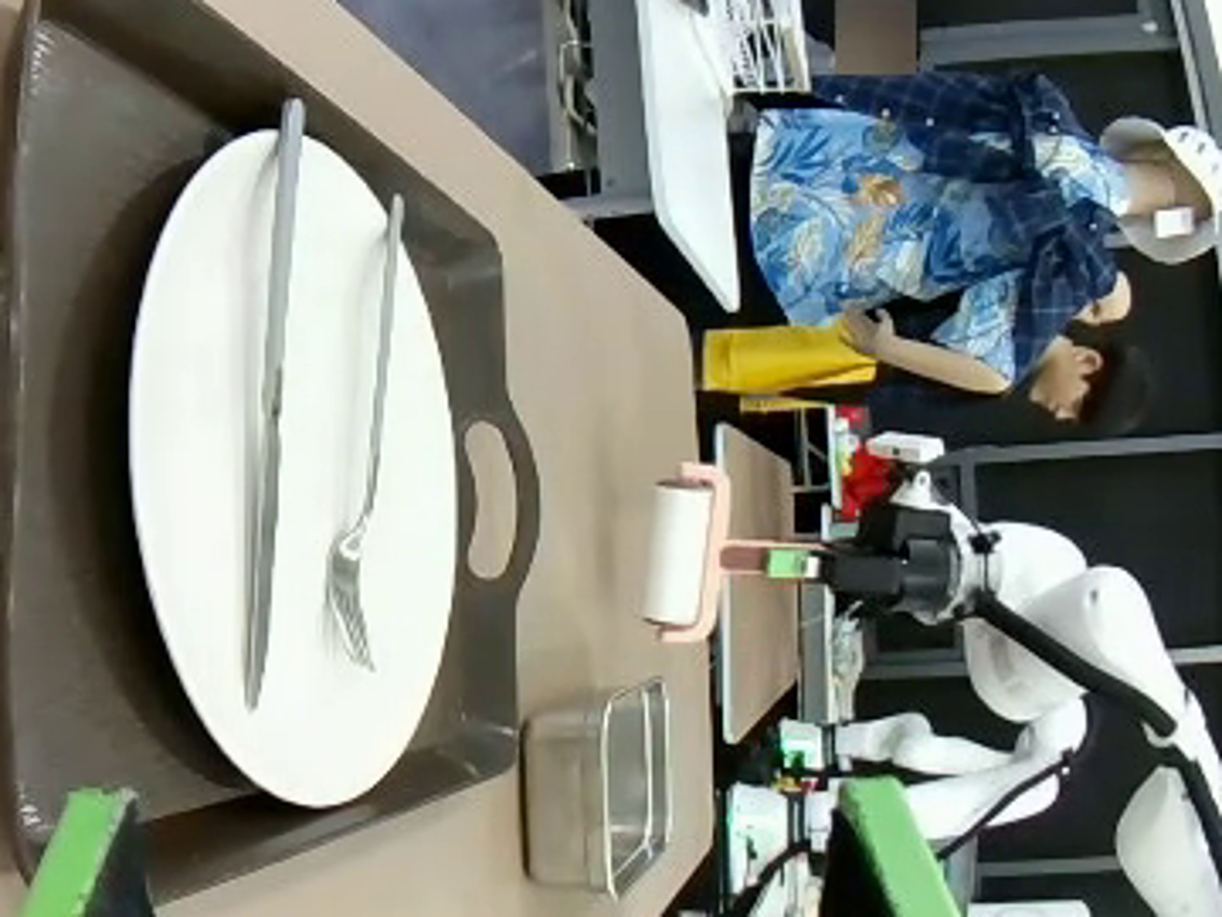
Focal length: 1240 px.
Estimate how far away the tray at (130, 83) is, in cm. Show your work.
Physical size ≈ 28.6 cm
Opposite edges: (260, 868), (268, 53)
Size in the image = √((268 − 260)² + (868 − 53)²) = 815 px
Distance = focal length × physical size / size in the image = 1240 × 28.6 / 815 = 43.5 cm
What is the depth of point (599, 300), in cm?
97.1
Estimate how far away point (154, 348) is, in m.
0.371
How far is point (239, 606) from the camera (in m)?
0.420
